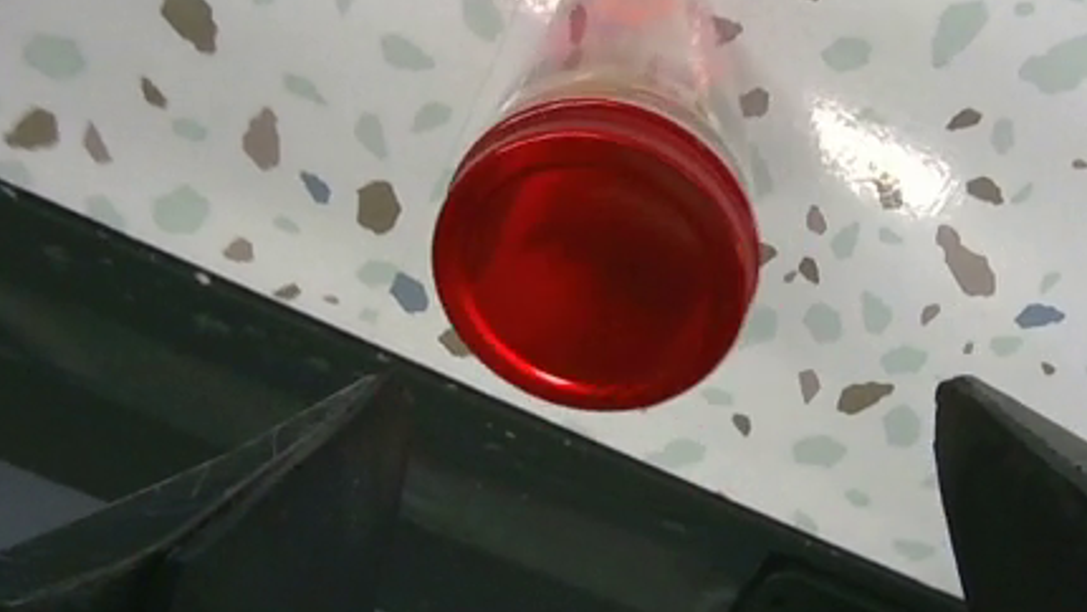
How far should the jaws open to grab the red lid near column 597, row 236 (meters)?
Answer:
0.059 meters.
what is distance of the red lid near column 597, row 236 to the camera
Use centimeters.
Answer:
18.6 centimeters.
